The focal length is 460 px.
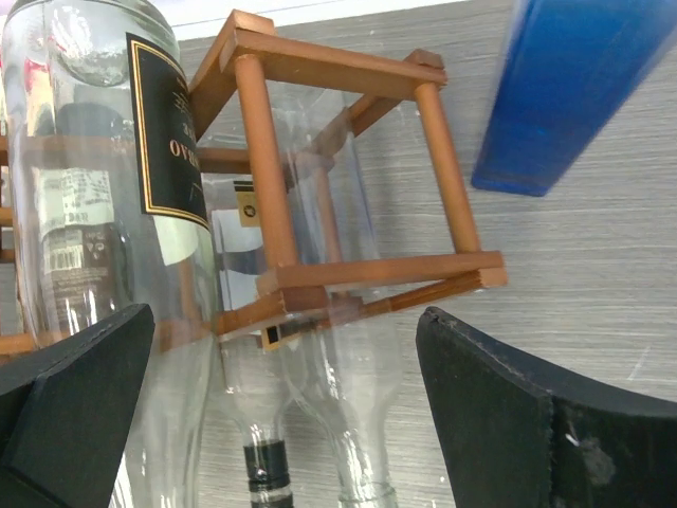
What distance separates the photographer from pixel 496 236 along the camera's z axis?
1.274 feet

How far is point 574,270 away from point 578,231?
31 mm

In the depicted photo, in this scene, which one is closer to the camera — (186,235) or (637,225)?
(186,235)

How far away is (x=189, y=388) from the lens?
0.583 feet

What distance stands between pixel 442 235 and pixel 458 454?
0.963 feet

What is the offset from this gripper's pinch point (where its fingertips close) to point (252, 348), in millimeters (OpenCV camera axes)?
(-26, 29, 86)

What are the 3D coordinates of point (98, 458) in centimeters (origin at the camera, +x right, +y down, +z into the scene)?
(-5.8, 4.9, 10.3)

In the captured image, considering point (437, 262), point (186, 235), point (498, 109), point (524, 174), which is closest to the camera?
point (186, 235)

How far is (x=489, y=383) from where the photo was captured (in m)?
0.099

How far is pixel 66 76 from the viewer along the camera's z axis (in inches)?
6.87

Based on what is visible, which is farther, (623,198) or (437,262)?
(623,198)

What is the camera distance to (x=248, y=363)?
0.768ft

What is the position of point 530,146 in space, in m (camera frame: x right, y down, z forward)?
(0.119, -0.067, 0.300)

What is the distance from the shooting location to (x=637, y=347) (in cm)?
35.7

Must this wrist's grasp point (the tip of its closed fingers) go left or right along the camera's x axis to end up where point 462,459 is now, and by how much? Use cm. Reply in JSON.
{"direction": "right", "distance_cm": 4.9}

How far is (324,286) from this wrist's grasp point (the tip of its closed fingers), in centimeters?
2.9

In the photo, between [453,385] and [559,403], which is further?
[453,385]

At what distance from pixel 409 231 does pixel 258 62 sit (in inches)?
9.51

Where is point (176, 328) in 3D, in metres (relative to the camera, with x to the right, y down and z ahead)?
(-0.065, 0.030, 0.176)

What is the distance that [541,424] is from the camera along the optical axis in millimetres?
79

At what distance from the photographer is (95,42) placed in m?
0.180

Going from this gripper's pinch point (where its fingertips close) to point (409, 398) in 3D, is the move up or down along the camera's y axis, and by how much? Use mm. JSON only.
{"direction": "down", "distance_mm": 97}

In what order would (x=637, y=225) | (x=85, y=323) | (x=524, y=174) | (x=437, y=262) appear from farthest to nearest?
(x=637, y=225) > (x=524, y=174) > (x=437, y=262) > (x=85, y=323)

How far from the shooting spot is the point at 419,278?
8.05 inches

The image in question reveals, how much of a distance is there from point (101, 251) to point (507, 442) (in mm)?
149

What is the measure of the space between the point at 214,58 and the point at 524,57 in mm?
140

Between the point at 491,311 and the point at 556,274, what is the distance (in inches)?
2.25
